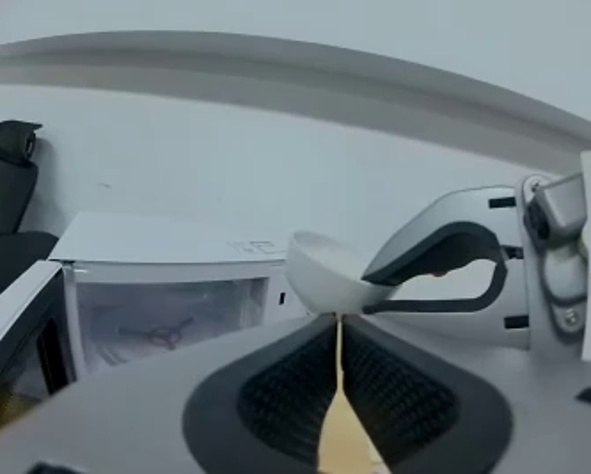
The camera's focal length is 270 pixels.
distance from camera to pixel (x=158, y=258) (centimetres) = 37.2
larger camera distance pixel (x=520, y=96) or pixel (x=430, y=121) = pixel (x=430, y=121)
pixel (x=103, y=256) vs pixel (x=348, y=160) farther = pixel (x=348, y=160)
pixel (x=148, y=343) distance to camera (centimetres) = 50.2
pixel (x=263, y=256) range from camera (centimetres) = 46.7
